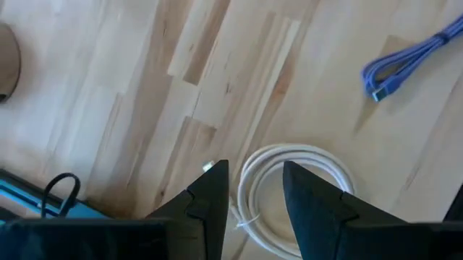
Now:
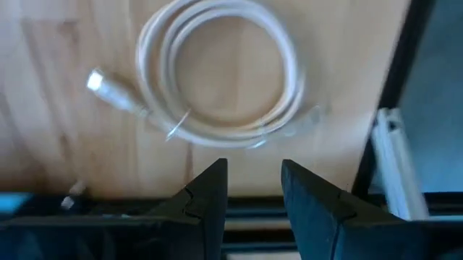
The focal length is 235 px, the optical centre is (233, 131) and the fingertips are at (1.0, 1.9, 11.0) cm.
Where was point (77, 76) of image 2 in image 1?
[197, 157]
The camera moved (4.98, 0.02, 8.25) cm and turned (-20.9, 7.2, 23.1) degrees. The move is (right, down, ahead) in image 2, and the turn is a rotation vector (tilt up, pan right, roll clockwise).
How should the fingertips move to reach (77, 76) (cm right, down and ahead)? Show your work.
Same point in image 1: (197, 157)
Lens distortion: small
With the camera's turn undone = (197, 157) rotated by (20.9, -7.2, -23.1) degrees = (162, 91)
Shift in x = 162 - 77 = 85 px
Pixels from centre = 162 - 233 = -71 px
Depth = (focal length * move right - pixels from centre * move ahead) / shift = (235 * 4.98 - (-71) * 8.25) / 85 = (1170.3 - (-585.75)) / 85 = 1756.05 / 85 = 20.7 cm
Right of the camera ≈ -13.8 cm
Down from the camera ≈ -5.0 cm
Offset = (right, down, depth) - fingertips = (-13.8, -5.0, 20.7) - (1.0, 1.9, 11.0) = (-14.8, -6.9, 9.7) cm
Is that point where the fingertips would close? no
